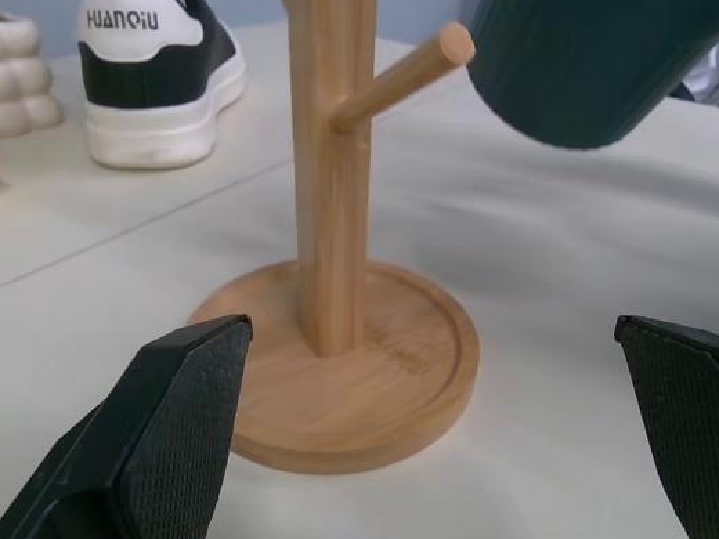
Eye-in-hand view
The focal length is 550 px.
distance from camera to the surface at 320,187: 7.4 inches
the mug tree at 333,172 camera range: 7.3 inches
farther from camera (the surface at 202,466 vs the surface at 391,87): the surface at 391,87
the surface at 279,474 observed depth: 7.7 inches
